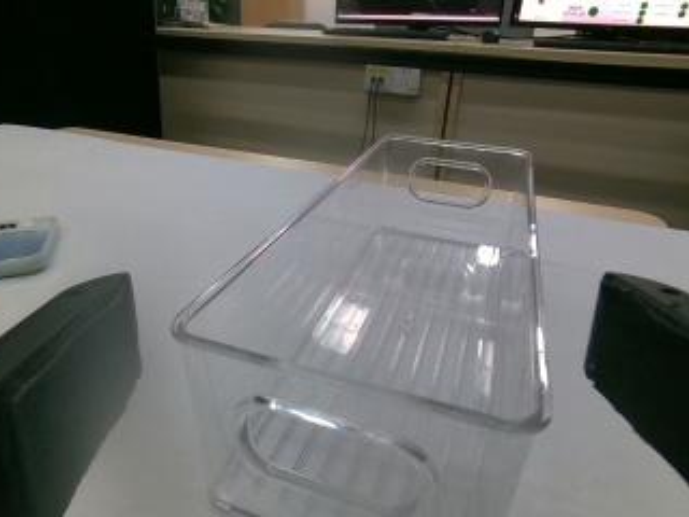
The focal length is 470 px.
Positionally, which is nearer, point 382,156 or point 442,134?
point 382,156

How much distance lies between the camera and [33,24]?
1.015m

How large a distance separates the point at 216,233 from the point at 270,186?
0.110 m

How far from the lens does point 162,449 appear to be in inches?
7.06

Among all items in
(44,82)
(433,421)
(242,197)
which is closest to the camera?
(433,421)

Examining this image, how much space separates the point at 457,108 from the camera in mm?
1455

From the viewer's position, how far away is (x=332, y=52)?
4.470ft

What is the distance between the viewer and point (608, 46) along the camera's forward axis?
1.407m

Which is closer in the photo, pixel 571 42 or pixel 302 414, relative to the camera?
pixel 302 414

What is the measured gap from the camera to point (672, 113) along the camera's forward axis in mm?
1306

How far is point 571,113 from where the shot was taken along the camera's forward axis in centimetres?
137.3

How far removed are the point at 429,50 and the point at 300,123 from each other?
0.493 meters

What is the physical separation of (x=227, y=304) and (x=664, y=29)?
1785 millimetres

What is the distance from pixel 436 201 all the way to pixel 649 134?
1.308m

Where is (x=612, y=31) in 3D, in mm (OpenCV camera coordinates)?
(835, -710, 1496)

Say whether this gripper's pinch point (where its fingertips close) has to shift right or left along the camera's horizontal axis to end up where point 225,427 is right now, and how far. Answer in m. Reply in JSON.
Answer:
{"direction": "left", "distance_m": 0.038}

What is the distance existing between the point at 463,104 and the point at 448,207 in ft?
4.010

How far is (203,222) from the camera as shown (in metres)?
0.363

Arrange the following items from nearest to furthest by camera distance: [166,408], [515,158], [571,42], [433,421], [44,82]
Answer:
[433,421] < [166,408] < [515,158] < [44,82] < [571,42]

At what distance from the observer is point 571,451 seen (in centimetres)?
19.1

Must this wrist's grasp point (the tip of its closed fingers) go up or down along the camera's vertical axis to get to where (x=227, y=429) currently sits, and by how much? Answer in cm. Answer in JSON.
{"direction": "down", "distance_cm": 4.4}

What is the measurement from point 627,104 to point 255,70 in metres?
1.117

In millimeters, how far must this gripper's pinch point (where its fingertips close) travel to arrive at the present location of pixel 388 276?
191

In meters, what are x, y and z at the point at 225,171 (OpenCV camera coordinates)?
(-0.123, -0.089, 0.472)

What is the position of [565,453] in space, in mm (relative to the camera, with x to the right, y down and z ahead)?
(87, 77, 190)

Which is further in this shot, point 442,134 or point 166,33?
point 442,134

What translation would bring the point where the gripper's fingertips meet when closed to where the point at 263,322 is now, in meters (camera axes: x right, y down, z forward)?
(-0.035, 0.019, 0.072)
